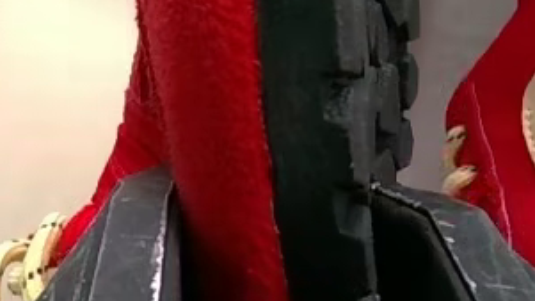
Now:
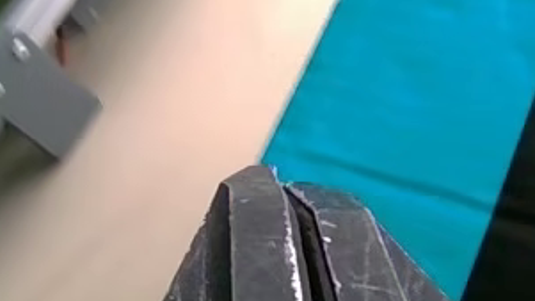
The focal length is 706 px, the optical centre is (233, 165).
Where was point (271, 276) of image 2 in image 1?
on the gripper
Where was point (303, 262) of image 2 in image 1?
on the gripper
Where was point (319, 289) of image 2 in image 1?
on the gripper
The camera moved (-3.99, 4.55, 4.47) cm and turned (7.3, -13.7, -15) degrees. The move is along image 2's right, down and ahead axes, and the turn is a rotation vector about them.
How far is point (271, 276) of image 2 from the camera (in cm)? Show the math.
In image 1: it moves with the camera, so can't triangulate
Estimated depth ≈ 6.9 cm
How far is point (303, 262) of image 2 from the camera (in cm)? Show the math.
In image 1: it moves with the camera, so can't triangulate
Estimated depth ≈ 7.2 cm
